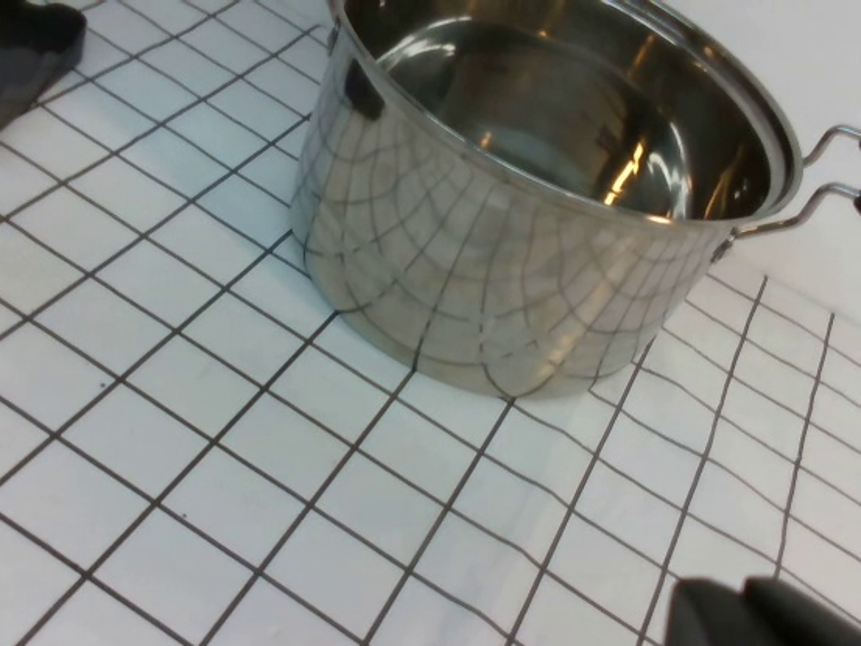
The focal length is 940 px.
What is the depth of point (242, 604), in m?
0.357
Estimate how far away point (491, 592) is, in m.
0.395
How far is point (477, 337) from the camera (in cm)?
43.7
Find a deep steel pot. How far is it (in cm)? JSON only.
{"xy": [519, 234], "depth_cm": 38.3}
